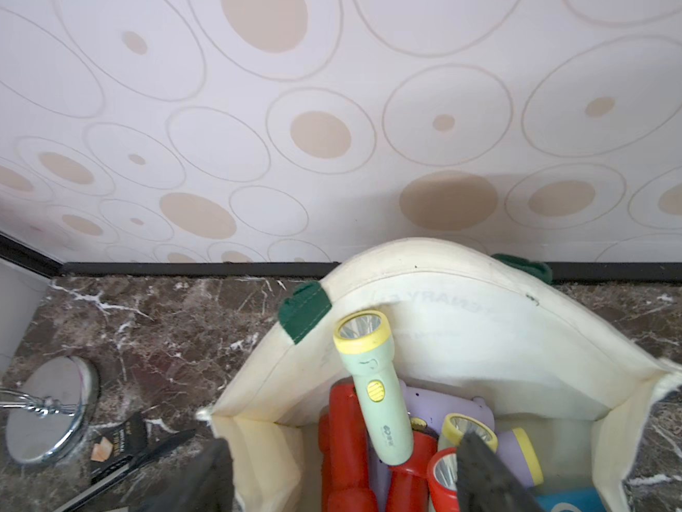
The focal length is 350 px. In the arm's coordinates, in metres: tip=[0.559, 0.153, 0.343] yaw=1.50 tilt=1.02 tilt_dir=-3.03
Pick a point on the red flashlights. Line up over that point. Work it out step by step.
Red flashlights: at (348, 466)
Where the gripper would land: (426, 469)
Gap right in the image ≈ -0.067 m
Gap up in the image ≈ 0.002 m
Image right, in the arm's axes = (cos(yaw), sin(yaw)) = (cos(1.50), sin(1.50)) = (0.071, 0.997)
Image up, in the arm's axes = (-sin(yaw), cos(yaw)) = (-0.997, 0.071)
Move = gap right * image right + gap up * image up = -0.067 * (0.071, 0.997) + 0.002 * (-0.997, 0.071) = (-0.007, -0.067) m
Goal = tip + move = (0.559, 0.153) + (-0.007, -0.067) = (0.552, 0.086) m
Length of the move = sqrt((-0.007)^2 + (-0.067)^2) = 0.067 m
Lined up before moving (within 0.02 m)? 0.067 >= 0.02, so no
